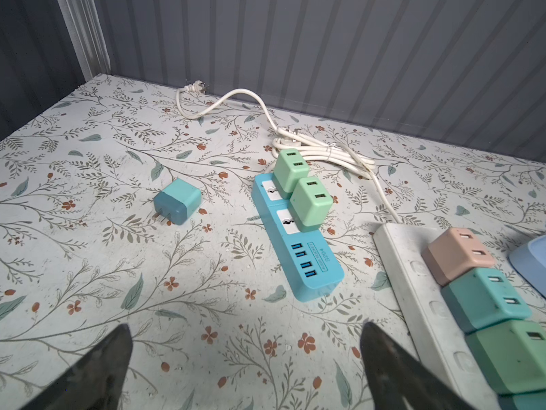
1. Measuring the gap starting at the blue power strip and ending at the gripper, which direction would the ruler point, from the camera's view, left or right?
left
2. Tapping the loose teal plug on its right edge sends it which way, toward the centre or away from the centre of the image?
away from the centre
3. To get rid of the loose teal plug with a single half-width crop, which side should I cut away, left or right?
left
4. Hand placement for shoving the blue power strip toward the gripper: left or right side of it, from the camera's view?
right
